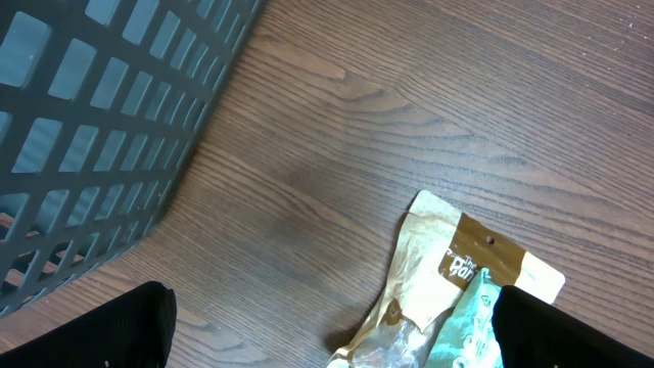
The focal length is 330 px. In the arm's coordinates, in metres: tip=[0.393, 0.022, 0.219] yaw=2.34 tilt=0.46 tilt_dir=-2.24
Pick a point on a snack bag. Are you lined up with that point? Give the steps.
Snack bag: pixel (448, 246)
Spot straight below the gripper: (343, 220)
Gap right in the image ≈ 0.097 m
Gap up in the image ≈ -0.023 m
Image right, in the arm's axes = (cos(yaw), sin(yaw)) = (cos(2.34), sin(2.34)) = (-0.696, 0.718)
Image up, in the arm's axes = (-sin(yaw), cos(yaw)) = (-0.718, -0.696)
Move = gap right · image right + gap up · image up = 0.097 · (-0.696, 0.718) + (-0.023) · (-0.718, -0.696) = (-0.051, 0.086) m
Target = tip + move = (0.393, 0.022) + (-0.051, 0.086) = (0.342, 0.108) m
Length of the move = √((-0.051)² + 0.086²) = 0.100 m
Lined up (within 0.02 m)? 0.100 ≥ 0.02, so no
